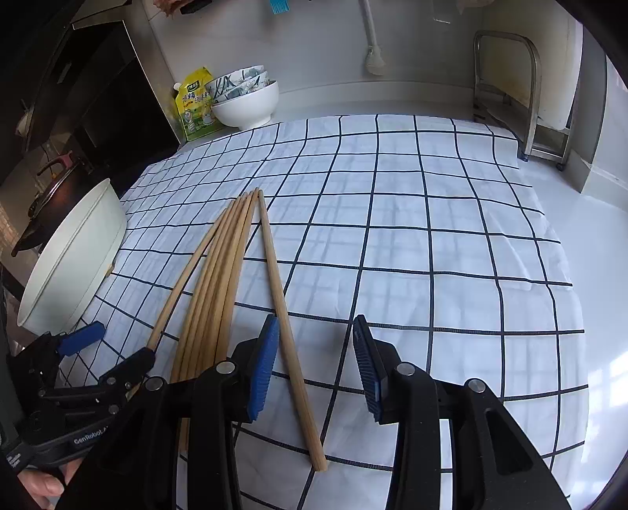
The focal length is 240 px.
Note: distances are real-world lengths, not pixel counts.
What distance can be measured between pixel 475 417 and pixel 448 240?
0.430 ft

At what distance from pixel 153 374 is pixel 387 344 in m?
0.168

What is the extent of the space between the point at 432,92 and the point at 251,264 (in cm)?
45.1

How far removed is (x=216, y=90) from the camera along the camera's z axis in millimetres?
308

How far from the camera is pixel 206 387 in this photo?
0.210 ft

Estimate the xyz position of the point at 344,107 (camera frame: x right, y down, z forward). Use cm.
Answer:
(5.3, -29.7, 37.5)

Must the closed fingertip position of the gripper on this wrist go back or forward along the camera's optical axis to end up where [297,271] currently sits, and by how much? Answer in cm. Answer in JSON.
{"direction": "forward", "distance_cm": 3.9}

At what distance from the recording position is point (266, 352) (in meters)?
0.092

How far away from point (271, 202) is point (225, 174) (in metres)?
0.119

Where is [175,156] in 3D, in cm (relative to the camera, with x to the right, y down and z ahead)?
(-28.9, -22.9, 39.9)

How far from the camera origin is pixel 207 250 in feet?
0.673

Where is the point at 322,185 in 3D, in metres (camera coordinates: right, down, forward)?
(0.007, -0.079, 0.224)

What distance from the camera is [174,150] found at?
19.11 inches

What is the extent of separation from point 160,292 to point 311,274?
0.143 m

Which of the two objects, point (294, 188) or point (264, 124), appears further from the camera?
point (264, 124)

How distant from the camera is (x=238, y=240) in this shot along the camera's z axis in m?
0.192

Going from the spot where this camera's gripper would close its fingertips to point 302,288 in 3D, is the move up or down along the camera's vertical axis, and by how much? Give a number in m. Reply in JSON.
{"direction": "up", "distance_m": 0.023}

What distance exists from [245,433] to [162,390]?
0.234 ft

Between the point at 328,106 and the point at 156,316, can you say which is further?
the point at 328,106

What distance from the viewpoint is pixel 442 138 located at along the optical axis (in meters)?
0.219

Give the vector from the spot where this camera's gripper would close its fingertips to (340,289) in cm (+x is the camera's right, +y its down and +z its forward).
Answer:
(1.4, -2.3, 2.3)

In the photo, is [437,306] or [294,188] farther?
[294,188]

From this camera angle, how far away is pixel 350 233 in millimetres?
178

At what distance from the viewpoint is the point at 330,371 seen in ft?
0.401

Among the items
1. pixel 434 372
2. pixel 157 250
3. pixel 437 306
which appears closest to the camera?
pixel 434 372

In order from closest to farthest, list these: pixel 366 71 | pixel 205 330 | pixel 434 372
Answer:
pixel 434 372 < pixel 205 330 < pixel 366 71

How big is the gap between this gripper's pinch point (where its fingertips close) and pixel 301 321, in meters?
0.019
